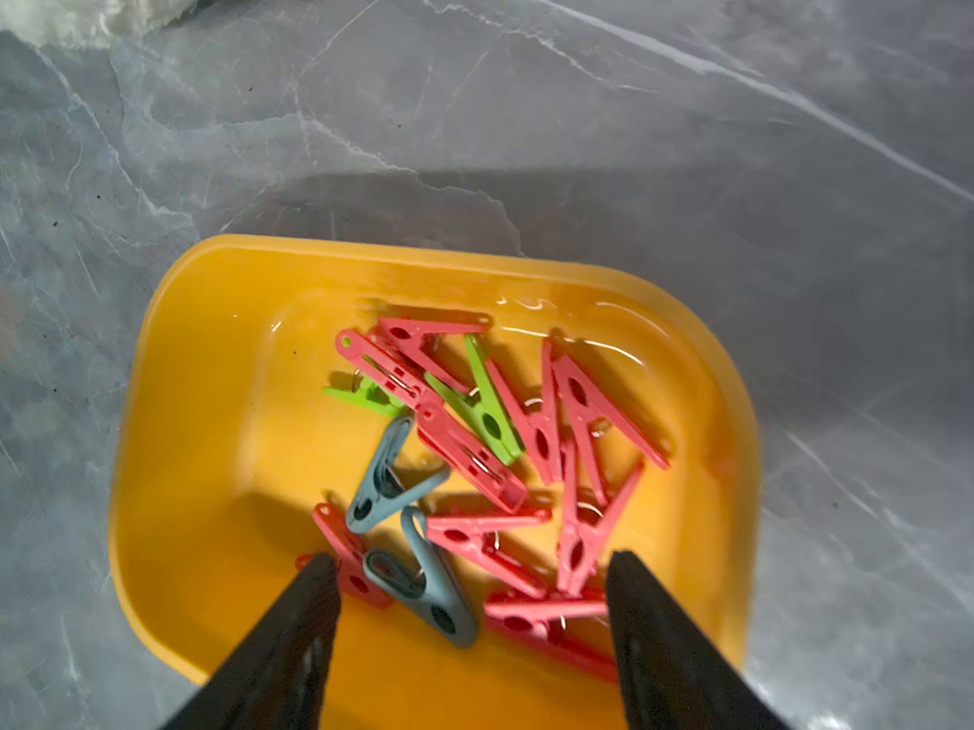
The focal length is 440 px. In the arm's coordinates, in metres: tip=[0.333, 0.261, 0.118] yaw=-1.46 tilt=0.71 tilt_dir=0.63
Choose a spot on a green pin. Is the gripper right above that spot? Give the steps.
Green pin: pixel (482, 412)
Where the gripper would land: (556, 486)
Error right in the image ≈ -0.029 m
Error up in the image ≈ 0.029 m
Image right, in the arm's axes = (cos(yaw), sin(yaw)) = (cos(-1.46), sin(-1.46)) = (0.111, -0.994)
Image up, in the arm's axes = (-sin(yaw), cos(yaw)) = (0.994, 0.111)
Move = error right × image right + error up × image up = -0.029 × (0.111, -0.994) + 0.029 × (0.994, 0.111) = (0.026, 0.032) m
Goal = tip + move = (0.333, 0.261) + (0.026, 0.032) = (0.359, 0.293) m
Distance to move = √(0.026² + 0.032²) = 0.041 m
Lined up (within 0.02 m)? 0.041 ≥ 0.02, so no
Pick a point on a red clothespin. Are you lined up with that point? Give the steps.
Red clothespin: pixel (460, 533)
Where the gripper would land: (556, 486)
Error right in the image ≈ -0.041 m
Error up in the image ≈ -0.021 m
Image right, in the arm's axes = (cos(yaw), sin(yaw)) = (cos(-1.46), sin(-1.46)) = (0.111, -0.994)
Image up, in the arm's axes = (-sin(yaw), cos(yaw)) = (0.994, 0.111)
Move = error right × image right + error up × image up = -0.041 × (0.111, -0.994) + (-0.021) × (0.994, 0.111) = (-0.025, 0.038) m
Goal = tip + move = (0.333, 0.261) + (-0.025, 0.038) = (0.308, 0.299) m
Distance to move = √((-0.025)² + 0.038²) = 0.045 m
Lined up (within 0.02 m)? 0.045 ≥ 0.02, so no
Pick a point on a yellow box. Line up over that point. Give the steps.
Yellow box: pixel (240, 447)
Where the gripper would land: (556, 486)
Error right in the image ≈ -0.171 m
Error up in the image ≈ 0.008 m
Image right, in the arm's axes = (cos(yaw), sin(yaw)) = (cos(-1.46), sin(-1.46)) = (0.111, -0.994)
Image up, in the arm's axes = (-sin(yaw), cos(yaw)) = (0.994, 0.111)
Move = error right × image right + error up × image up = -0.171 × (0.111, -0.994) + 0.008 × (0.994, 0.111) = (-0.011, 0.171) m
Goal = tip + move = (0.333, 0.261) + (-0.011, 0.171) = (0.322, 0.432) m
Distance to move = √((-0.011)² + 0.171²) = 0.171 m
Lined up already (within 0.02 m)? 0.171 ≥ 0.02, so no
